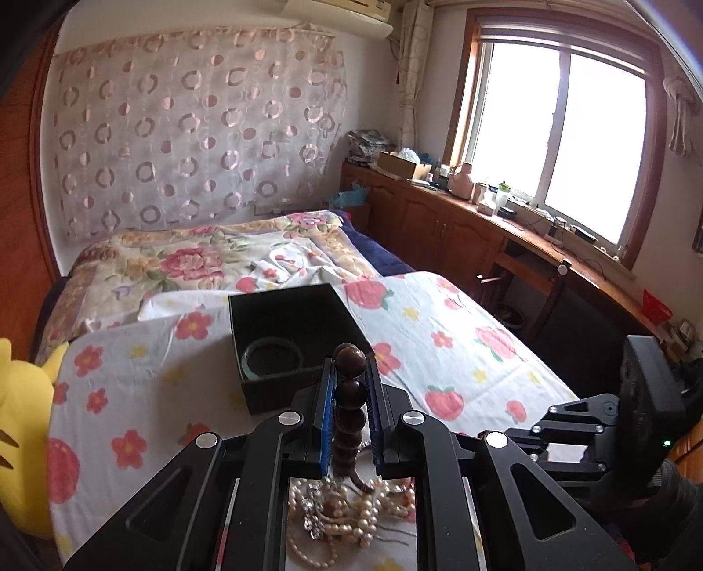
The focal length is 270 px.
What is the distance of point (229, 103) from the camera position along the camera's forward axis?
4.475 ft

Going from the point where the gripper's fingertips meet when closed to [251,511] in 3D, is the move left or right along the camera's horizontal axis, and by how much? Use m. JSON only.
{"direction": "left", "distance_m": 0.021}

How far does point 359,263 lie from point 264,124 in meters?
1.39

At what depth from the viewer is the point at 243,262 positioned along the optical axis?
0.99 meters

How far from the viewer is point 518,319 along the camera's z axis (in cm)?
144.0

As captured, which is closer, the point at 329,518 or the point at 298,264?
the point at 329,518

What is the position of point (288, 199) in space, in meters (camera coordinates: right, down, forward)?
(-0.504, -0.803, 2.040)

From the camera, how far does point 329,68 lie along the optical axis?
1.53m

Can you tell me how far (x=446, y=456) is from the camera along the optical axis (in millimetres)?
61

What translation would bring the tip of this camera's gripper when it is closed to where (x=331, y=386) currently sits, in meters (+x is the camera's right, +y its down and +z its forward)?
(-0.008, 0.000, -0.028)

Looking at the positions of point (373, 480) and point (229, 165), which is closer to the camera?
point (373, 480)

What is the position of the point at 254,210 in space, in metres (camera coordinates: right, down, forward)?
(-0.766, -0.698, 1.967)

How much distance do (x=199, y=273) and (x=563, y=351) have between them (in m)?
1.29

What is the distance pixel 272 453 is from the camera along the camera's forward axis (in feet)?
0.20

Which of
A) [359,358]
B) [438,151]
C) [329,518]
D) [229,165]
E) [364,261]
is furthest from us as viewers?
[438,151]

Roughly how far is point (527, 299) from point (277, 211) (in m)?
1.95

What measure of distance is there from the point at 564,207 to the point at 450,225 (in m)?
0.81

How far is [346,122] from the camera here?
1.91m

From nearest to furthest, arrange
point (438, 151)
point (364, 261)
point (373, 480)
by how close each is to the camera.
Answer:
point (373, 480)
point (364, 261)
point (438, 151)

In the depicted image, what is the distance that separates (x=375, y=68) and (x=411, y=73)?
36.4 centimetres

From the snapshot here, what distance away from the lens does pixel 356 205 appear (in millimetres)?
1899

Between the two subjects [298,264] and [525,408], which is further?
[298,264]

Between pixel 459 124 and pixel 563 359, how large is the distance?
1.76 meters

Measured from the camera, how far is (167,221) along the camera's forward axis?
1590mm

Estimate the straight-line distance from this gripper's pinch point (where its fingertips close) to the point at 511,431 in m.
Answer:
0.15

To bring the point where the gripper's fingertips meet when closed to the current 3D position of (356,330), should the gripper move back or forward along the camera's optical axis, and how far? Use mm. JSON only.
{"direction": "forward", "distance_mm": 153}

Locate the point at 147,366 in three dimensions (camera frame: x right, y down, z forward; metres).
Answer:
(-0.241, 0.080, 0.245)
